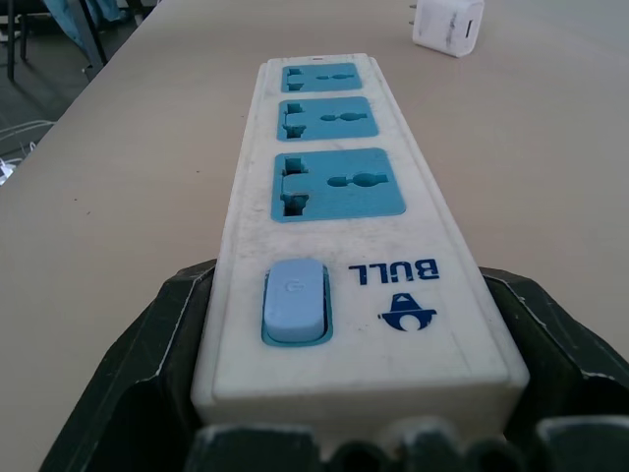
Input: After releasing the white charger at x=446, y=25, which way in the camera image should the wrist move to get to the pale blue button at x=293, y=302, left or right?
Output: left
Input: For someone facing the lens head-on, which arm, right or left, would have to reach across their body to touch the white charger at x=446, y=25?
Output: right
Input: For an observer way out past the pale blue button at x=293, y=302 and the white charger at x=446, y=25, facing the camera, which would be the foreground object, the white charger at x=446, y=25 or the pale blue button at x=293, y=302?
Output: the white charger
